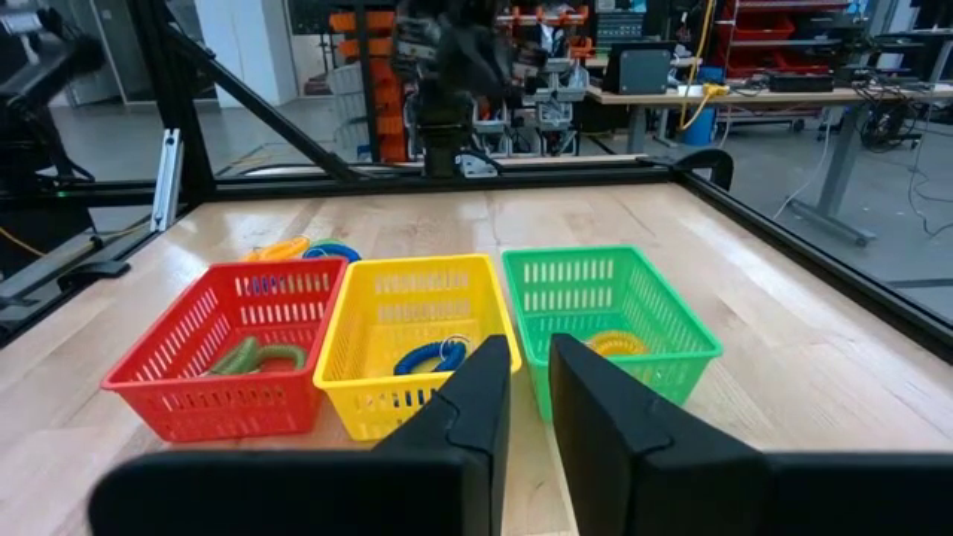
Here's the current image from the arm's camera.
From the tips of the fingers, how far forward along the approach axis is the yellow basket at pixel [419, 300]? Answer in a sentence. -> Only counting the approach direction, the yellow basket at pixel [419, 300] is forward of the fingertip plane by 0.259 metres.
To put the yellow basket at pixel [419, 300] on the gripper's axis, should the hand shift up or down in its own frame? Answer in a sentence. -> In the end effector's frame, the vertical direction toward the yellow basket at pixel [419, 300] is down.
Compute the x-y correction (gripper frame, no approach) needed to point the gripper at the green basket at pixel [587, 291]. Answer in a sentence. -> In the gripper's frame, pointing the fingers straight at the green basket at pixel [587, 291] calls for a shift of 0.076 metres to the right and 0.099 metres down.
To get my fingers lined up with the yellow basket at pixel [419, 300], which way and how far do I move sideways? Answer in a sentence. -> To be in line with the yellow basket at pixel [419, 300], the fingertips should slide 0.061 metres to the left.
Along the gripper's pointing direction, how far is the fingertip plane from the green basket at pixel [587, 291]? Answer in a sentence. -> The forward distance from the fingertips along the tool axis to the green basket at pixel [587, 291] is 0.271 metres.
